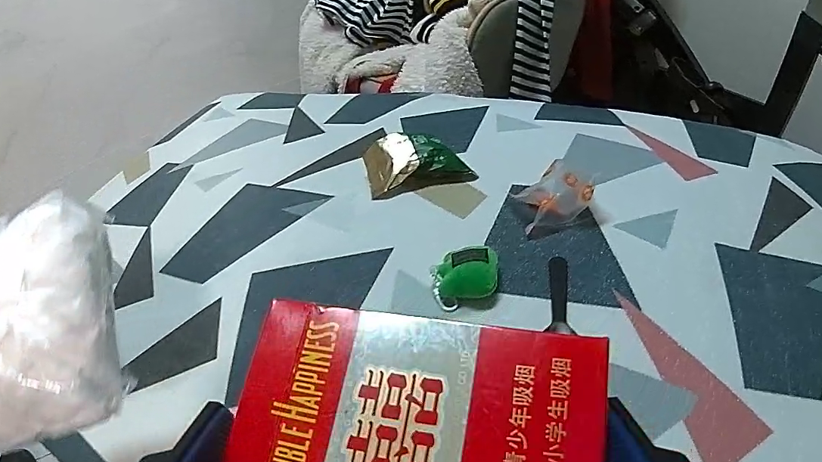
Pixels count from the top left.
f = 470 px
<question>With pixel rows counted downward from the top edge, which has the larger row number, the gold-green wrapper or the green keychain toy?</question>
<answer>the green keychain toy</answer>
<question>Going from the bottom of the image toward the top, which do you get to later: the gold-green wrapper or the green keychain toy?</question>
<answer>the gold-green wrapper</answer>
